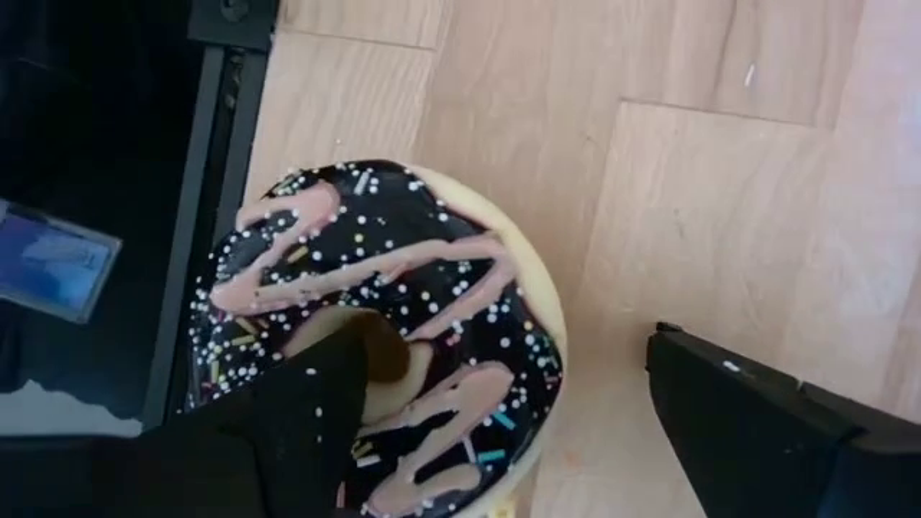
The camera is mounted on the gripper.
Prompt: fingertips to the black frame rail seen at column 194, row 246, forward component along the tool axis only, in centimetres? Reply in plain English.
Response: Close to 2.8 centimeters.

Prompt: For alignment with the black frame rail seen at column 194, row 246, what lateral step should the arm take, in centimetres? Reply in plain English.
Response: 8.6 centimeters left to line up with the black frame rail seen at column 194, row 246.

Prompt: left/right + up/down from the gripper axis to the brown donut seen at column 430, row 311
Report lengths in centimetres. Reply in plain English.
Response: 1.7 centimeters left and 1.5 centimeters up in the gripper's own frame.

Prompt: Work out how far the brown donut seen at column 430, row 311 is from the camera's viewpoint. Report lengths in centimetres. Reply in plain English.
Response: Estimated at 9.0 centimeters.

